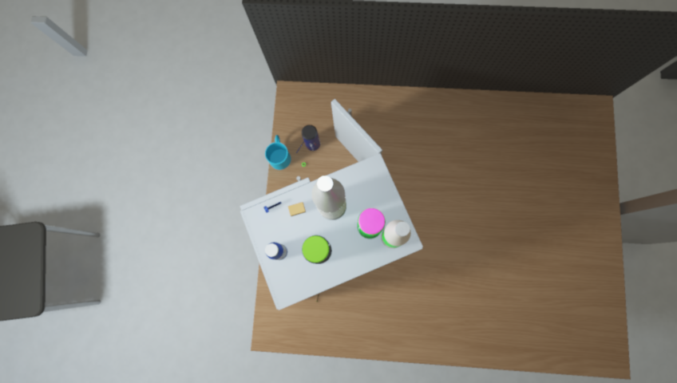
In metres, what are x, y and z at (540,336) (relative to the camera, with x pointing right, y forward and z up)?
(0.652, 1.326, -0.467)

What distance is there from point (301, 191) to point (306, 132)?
0.29 meters

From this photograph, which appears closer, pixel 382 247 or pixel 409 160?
pixel 382 247

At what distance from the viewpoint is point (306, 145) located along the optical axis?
1419 millimetres

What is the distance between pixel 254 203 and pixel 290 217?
0.11 m

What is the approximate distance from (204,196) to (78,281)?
85.0cm

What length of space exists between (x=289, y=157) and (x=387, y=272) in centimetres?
51.6

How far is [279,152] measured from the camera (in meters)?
1.47

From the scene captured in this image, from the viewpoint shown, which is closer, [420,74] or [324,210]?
[324,210]

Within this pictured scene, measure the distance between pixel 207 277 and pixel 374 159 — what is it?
1564 millimetres

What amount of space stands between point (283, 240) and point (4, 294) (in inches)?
64.17

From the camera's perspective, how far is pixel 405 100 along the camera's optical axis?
1492 millimetres

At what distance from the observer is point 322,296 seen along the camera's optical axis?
1.37 metres

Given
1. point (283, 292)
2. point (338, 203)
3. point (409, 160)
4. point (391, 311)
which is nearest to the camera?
point (338, 203)

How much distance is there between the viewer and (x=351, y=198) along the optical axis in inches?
43.84

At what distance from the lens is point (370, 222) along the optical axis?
96.8cm

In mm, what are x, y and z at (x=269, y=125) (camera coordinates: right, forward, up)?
(-416, 2480, 397)

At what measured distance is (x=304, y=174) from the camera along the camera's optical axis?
1.45 meters

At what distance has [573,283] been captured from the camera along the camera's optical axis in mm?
1353

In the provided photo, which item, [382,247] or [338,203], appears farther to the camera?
[382,247]

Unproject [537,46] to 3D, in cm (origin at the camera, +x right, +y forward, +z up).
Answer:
(57.7, 119.2, 41.9)

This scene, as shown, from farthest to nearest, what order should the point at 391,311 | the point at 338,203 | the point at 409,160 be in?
the point at 409,160
the point at 391,311
the point at 338,203

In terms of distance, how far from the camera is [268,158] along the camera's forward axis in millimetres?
1439
